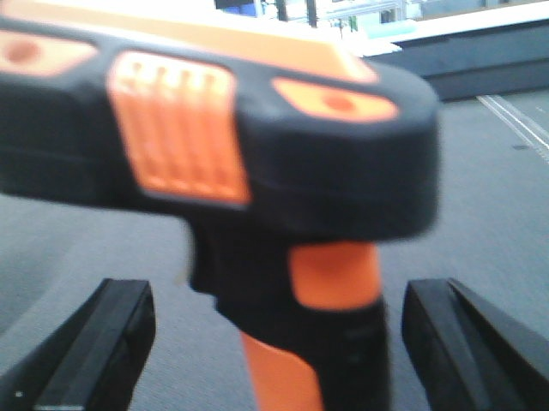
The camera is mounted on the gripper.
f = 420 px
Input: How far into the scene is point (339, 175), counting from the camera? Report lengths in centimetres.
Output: About 7.4 cm from the camera.
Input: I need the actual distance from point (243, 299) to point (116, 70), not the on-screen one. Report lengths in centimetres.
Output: roughly 6.0 cm
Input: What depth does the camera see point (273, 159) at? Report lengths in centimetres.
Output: About 7.3 cm from the camera.
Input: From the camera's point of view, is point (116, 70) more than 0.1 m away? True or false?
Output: false
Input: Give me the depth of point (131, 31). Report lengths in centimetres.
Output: Its depth is about 7.6 cm.
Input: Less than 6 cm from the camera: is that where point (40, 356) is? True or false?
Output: false
